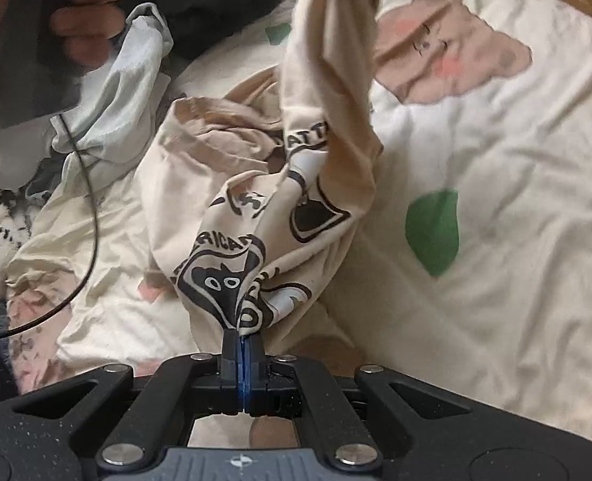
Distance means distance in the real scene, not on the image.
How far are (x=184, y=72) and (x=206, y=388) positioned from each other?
1.967 ft

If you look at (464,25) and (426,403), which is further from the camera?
(464,25)

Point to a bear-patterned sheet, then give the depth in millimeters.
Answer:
(515, 150), 330 millimeters

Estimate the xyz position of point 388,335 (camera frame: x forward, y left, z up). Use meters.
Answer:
(0.302, -0.074, -0.074)

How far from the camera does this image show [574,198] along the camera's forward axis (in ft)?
0.948

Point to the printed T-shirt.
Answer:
(301, 182)

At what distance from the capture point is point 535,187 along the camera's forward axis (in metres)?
0.308

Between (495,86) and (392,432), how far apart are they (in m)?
0.411

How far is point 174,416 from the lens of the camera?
6.9 centimetres

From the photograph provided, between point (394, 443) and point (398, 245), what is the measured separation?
278 millimetres

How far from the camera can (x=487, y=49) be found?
1.282 feet

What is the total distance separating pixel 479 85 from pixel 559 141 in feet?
0.357

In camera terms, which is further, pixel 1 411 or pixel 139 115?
pixel 139 115

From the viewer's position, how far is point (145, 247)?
1.416 ft

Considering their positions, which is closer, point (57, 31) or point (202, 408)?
point (202, 408)

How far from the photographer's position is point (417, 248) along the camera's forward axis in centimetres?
32.8

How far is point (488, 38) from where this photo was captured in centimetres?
39.8

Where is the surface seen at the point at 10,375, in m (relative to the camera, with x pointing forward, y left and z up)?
(0.436, 0.399, -0.196)

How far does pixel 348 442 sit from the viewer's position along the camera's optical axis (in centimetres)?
6.1
